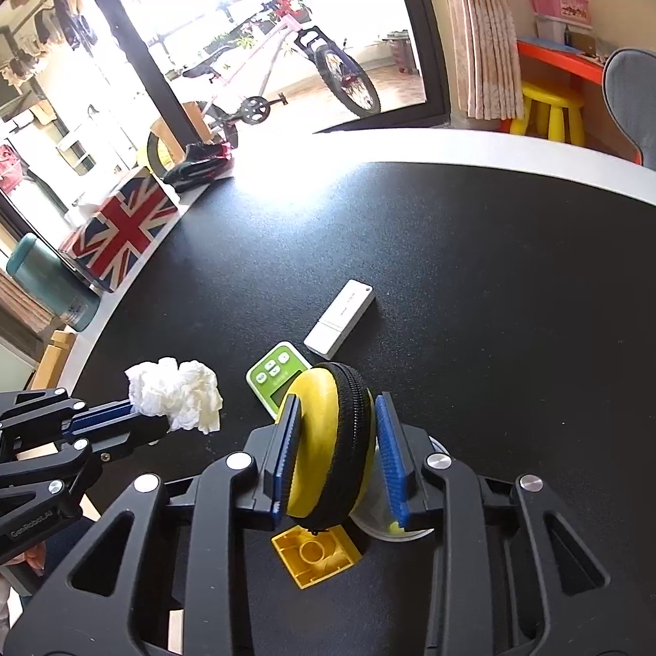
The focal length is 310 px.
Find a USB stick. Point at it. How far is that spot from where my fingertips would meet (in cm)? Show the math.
Where the fingertips would meet: pixel (338, 413), depth: about 12.9 cm
USB stick: pixel (341, 316), depth: about 20.3 cm
Ahead = object depth - fingertip depth = 20.3 - 12.9 = 7.4 cm
Right of the fingertips: about 0.3 cm
Down from the fingertips: about -4.4 cm
Total distance = sqrt(ahead^2 + right^2 + down^2) = sqrt(7.4^2 + 0.3^2 + (-4.4)^2) = 8.6 cm
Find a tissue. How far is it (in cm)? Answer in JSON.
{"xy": [177, 394], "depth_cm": 12.9}
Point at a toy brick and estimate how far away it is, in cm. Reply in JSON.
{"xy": [316, 553], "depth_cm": 12.1}
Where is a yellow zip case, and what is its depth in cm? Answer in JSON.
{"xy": [319, 439], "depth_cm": 11.0}
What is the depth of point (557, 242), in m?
0.193
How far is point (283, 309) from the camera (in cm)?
23.6
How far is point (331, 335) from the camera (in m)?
0.198
